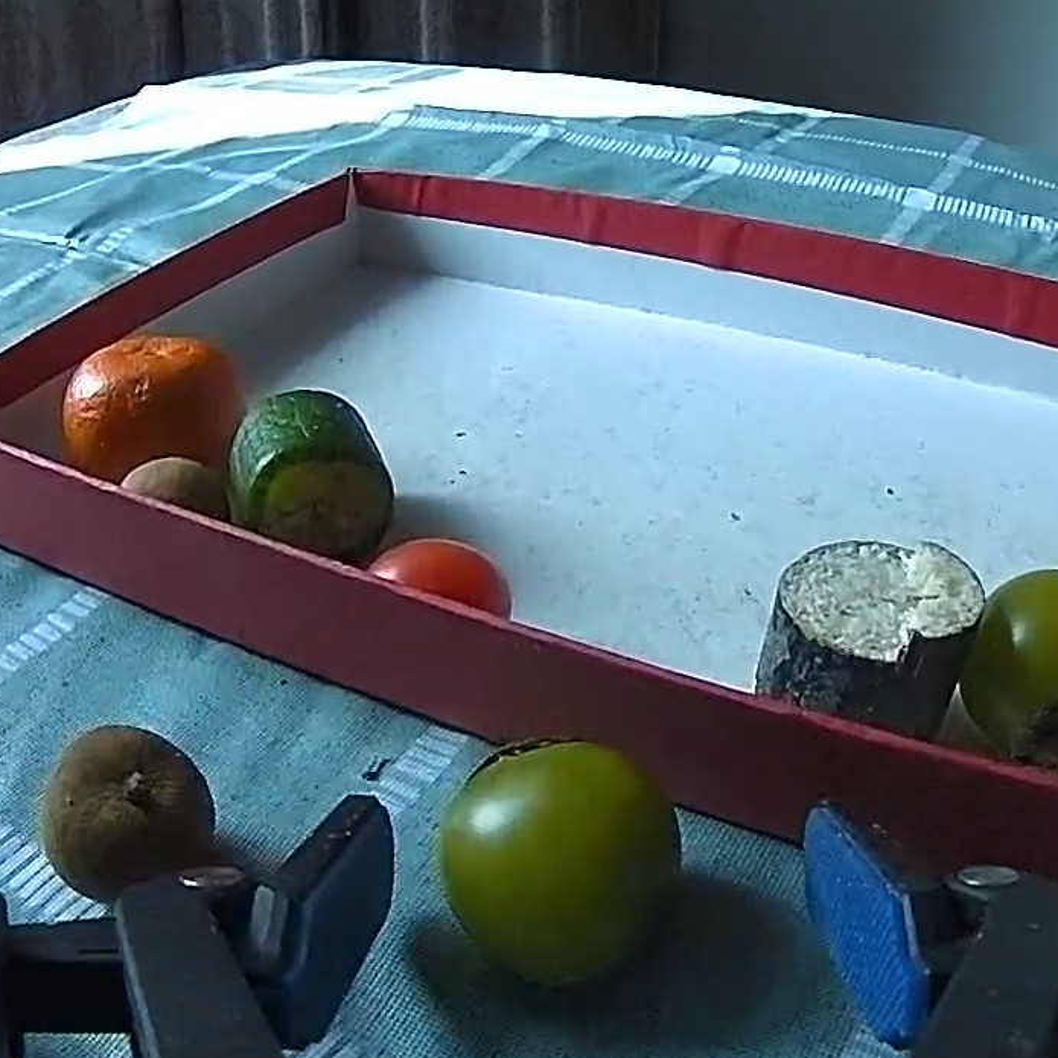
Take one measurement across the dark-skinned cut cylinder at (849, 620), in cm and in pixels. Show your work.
True span ≈ 3.3 cm
Opposite edges: (774, 600), (970, 654)
Apparent span = √((970 - 774)² + (654 - 600)²) = 203 px
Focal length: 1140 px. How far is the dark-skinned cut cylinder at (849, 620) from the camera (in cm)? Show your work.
Depth = focal length × true span / apparent span = 1140 × 3.3 / 203 = 18.5 cm
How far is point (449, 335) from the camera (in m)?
0.329
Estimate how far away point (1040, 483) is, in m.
0.271
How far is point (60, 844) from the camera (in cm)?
15.4
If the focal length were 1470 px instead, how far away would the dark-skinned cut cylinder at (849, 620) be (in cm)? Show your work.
Depth = focal length × true span / apparent span = 1470 × 3.3 / 203 = 23.9 cm
